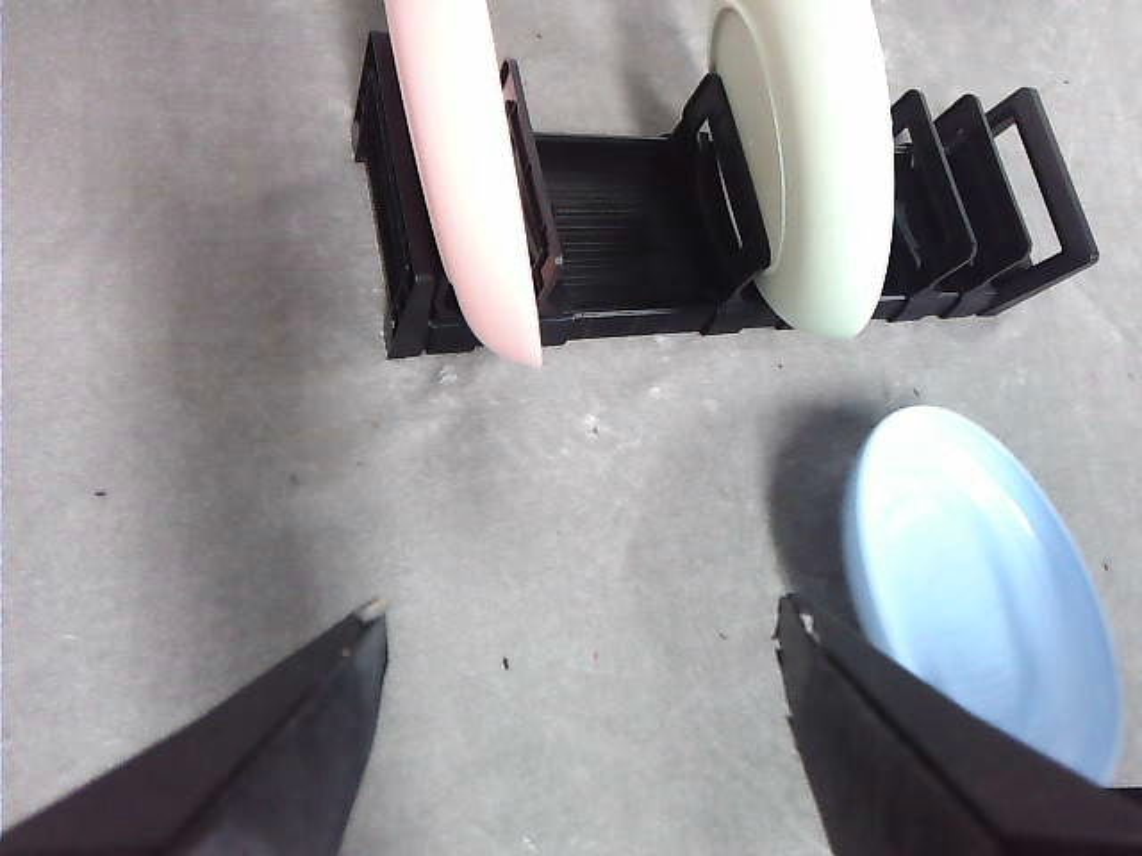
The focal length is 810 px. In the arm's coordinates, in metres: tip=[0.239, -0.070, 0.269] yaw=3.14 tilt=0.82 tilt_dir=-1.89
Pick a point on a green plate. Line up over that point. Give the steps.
Green plate: pixel (812, 161)
Where the gripper would land: (400, 725)
Error right in the picture ≈ 0.120 m
Error up in the picture ≈ 0.194 m
Picture right, in the arm's axes = (cos(yaw), sin(yaw)) = (cos(3.14), sin(3.14)) = (-1.000, 0.002)
Picture up, in the arm's axes = (-sin(yaw), cos(yaw)) = (-0.002, -1.000)
Move = error right × picture right + error up × picture up = 0.120 × (-1.000, 0.002) + 0.194 × (-0.002, -1.000) = (-0.120, -0.194) m
Goal = tip + move = (0.239, -0.070) + (-0.120, -0.194) = (0.119, -0.264) m
Length of the move = √((-0.120)² + (-0.194)²) = 0.228 m
Lined up before moving (within 0.02 m)? 0.228 ≥ 0.02, so no
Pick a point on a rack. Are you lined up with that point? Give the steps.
Rack: pixel (625, 234)
Where the gripper would land: (400, 725)
Error right in the picture ≈ 0.098 m
Error up in the picture ≈ 0.254 m
Picture right, in the arm's axes = (cos(yaw), sin(yaw)) = (cos(3.14), sin(3.14)) = (-1.000, 0.002)
Picture up, in the arm's axes = (-sin(yaw), cos(yaw)) = (-0.002, -1.000)
Move = error right × picture right + error up × picture up = 0.098 × (-1.000, 0.002) + 0.254 × (-0.002, -1.000) = (-0.099, -0.254) m
Goal = tip + move = (0.239, -0.070) + (-0.099, -0.254) = (0.140, -0.324) m
Length of the move = √((-0.099)² + (-0.254)²) = 0.273 m
Lined up (within 0.02 m)? 0.273 ≥ 0.02, so no
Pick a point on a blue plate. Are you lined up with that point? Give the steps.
Blue plate: pixel (973, 591)
Where the gripper would land: (400, 725)
Error right in the picture ≈ 0.314 m
Error up in the picture ≈ 0.075 m
Picture right, in the arm's axes = (cos(yaw), sin(yaw)) = (cos(3.14), sin(3.14)) = (-1.000, 0.002)
Picture up, in the arm's axes = (-sin(yaw), cos(yaw)) = (-0.002, -1.000)
Move = error right × picture right + error up × picture up = 0.314 × (-1.000, 0.002) + 0.075 × (-0.002, -1.000) = (-0.314, -0.074) m
Goal = tip + move = (0.239, -0.070) + (-0.314, -0.074) = (-0.075, -0.144) m
Length of the move = √((-0.314)² + (-0.074)²) = 0.323 m
Lined up (within 0.02 m)? 0.323 ≥ 0.02, so no
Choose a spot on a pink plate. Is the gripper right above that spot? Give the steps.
Pink plate: pixel (466, 161)
Where the gripper would land: (400, 725)
Error right in the picture ≈ -0.013 m, ignoring height (the point only appears right of the landing spot because of the viewpoint)
Error up in the picture ≈ 0.149 m
Picture right, in the arm's axes = (cos(yaw), sin(yaw)) = (cos(3.14), sin(3.14)) = (-1.000, 0.002)
Picture up, in the arm's axes = (-sin(yaw), cos(yaw)) = (-0.002, -1.000)
Move = error right × picture right + error up × picture up = -0.013 × (-1.000, 0.002) + 0.149 × (-0.002, -1.000) = (0.013, -0.149) m
Goal = tip + move = (0.239, -0.070) + (0.013, -0.149) = (0.252, -0.219) m
Length of the move = √(0.013² + (-0.149)²) = 0.150 m
Lined up (within 0.02 m)? 0.150 ≥ 0.02, so no
